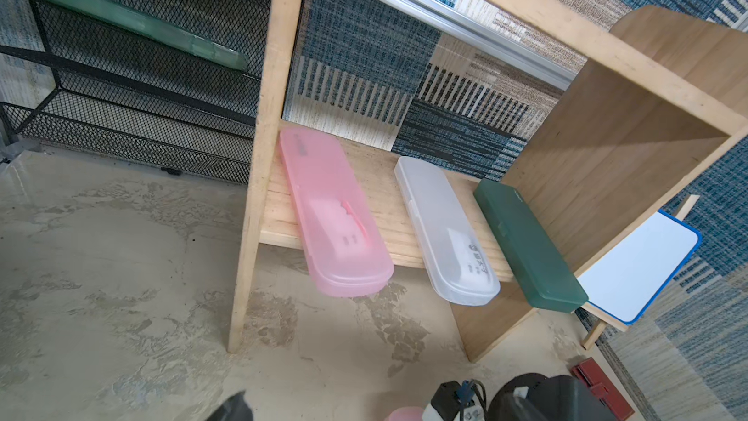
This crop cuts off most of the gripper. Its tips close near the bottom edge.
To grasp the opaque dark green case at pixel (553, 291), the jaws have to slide right.
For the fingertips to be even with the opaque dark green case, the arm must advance 21 centimeters.
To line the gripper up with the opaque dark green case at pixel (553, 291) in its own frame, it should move 19 centimeters to the right and 11 centimeters down.
